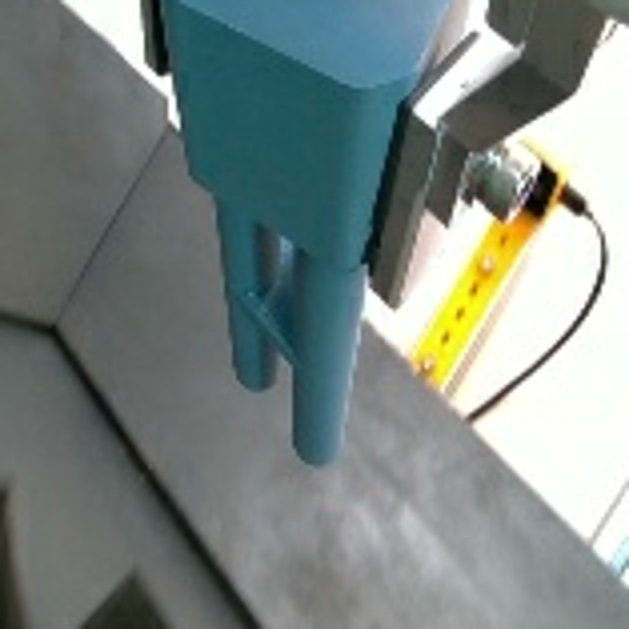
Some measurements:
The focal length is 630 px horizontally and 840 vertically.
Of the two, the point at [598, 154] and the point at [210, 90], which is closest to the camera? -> the point at [210, 90]
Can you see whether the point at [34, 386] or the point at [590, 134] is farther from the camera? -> the point at [590, 134]
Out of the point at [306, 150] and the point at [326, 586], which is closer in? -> the point at [306, 150]
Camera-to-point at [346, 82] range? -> 141 mm
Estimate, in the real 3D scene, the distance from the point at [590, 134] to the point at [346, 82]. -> 500 mm
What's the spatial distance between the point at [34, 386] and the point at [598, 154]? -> 485 mm
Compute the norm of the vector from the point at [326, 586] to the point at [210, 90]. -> 291 mm
